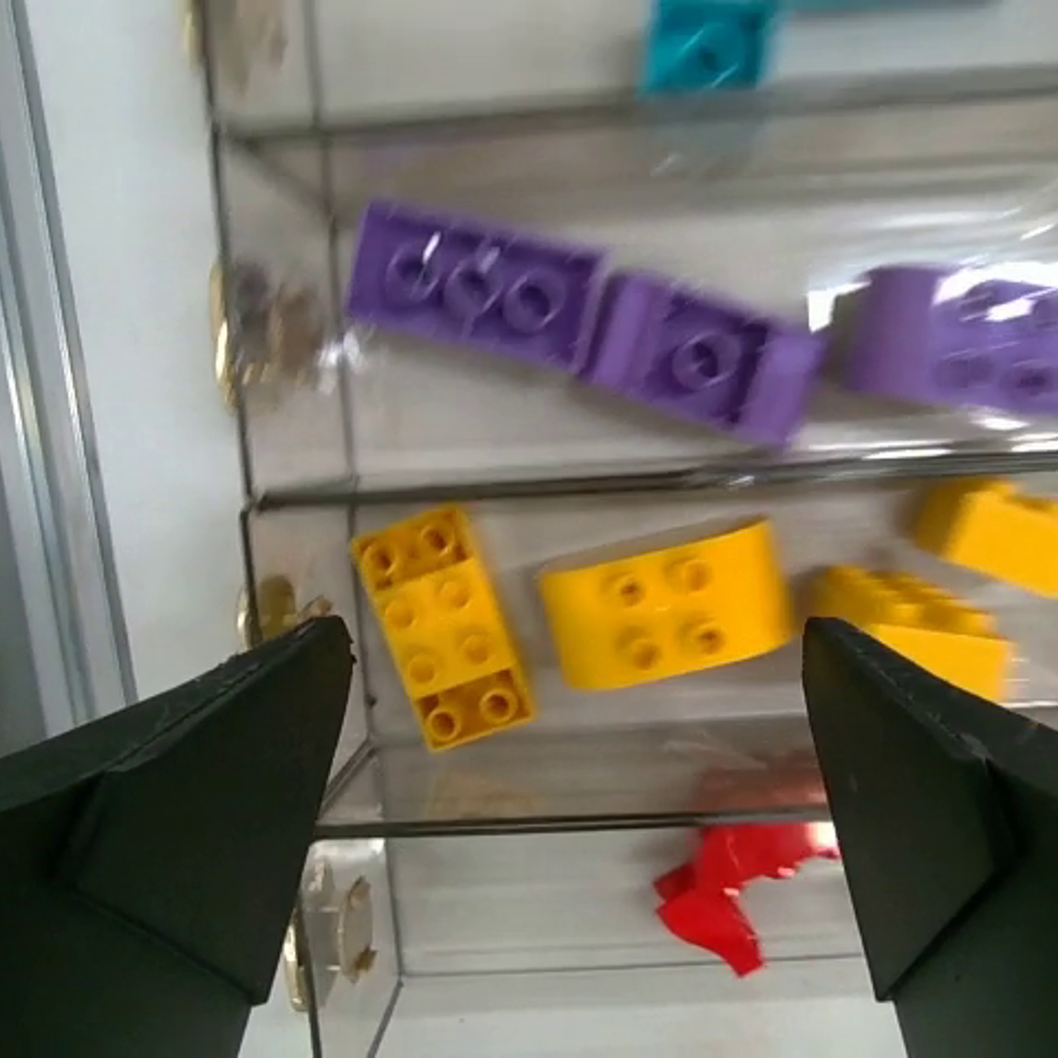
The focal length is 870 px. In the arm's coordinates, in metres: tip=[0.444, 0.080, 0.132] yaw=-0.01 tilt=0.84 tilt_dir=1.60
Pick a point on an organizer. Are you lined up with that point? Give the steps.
Organizer: at (1010, 137)
Where the gripper would land if lowered vertically: (593, 592)
Gap right in the picture ≈ 0.117 m
Gap up in the picture ≈ 0.126 m
Picture right, in the arm's axes = (cos(yaw), sin(yaw)) = (cos(-0.01), sin(-0.01)) = (1.000, -0.010)
Picture up, in the arm's axes = (-sin(yaw), cos(yaw)) = (0.010, 1.000)
Move = gap right × picture right + gap up × picture up = 0.117 × (1.000, -0.010) + 0.126 × (0.010, 1.000) = (0.118, 0.125) m
Target = tip + move = (0.444, 0.080) + (0.118, 0.125) = (0.562, 0.205) m
Length of the move = √(0.118² + 0.125²) = 0.172 m
Lined up (within 0.02 m)? 0.172 ≥ 0.02, so no
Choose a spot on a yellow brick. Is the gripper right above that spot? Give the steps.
Yellow brick: at (1026, 541)
Where the gripper would land if lowered vertically: (593, 592)
Gap right in the picture ≈ 0.111 m
Gap up in the picture ≈ 0.013 m
Picture right, in the arm's axes = (cos(yaw), sin(yaw)) = (cos(-0.01), sin(-0.01)) = (1.000, -0.010)
Picture up, in the arm's axes = (-sin(yaw), cos(yaw)) = (0.010, 1.000)
Move = gap right × picture right + gap up × picture up = 0.111 × (1.000, -0.010) + 0.013 × (0.010, 1.000) = (0.111, 0.012) m
Target = tip + move = (0.444, 0.080) + (0.111, 0.012) = (0.555, 0.092) m
Length of the move = √(0.111² + 0.012²) = 0.112 m
Lined up (within 0.02 m)? 0.112 ≥ 0.02, so no
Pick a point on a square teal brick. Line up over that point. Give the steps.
Square teal brick: at (708, 45)
Where the gripper would land if lowered vertically: (593, 592)
Gap right in the picture ≈ 0.030 m
Gap up in the picture ≈ 0.140 m
Picture right, in the arm's axes = (cos(yaw), sin(yaw)) = (cos(-0.01), sin(-0.01)) = (1.000, -0.010)
Picture up, in the arm's axes = (-sin(yaw), cos(yaw)) = (0.010, 1.000)
Move = gap right × picture right + gap up × picture up = 0.030 × (1.000, -0.010) + 0.140 × (0.010, 1.000) = (0.031, 0.140) m
Target = tip + move = (0.444, 0.080) + (0.031, 0.140) = (0.475, 0.220) m
Length of the move = √(0.031² + 0.140²) = 0.143 m
Already lined up (within 0.02 m)? 0.143 ≥ 0.02, so no
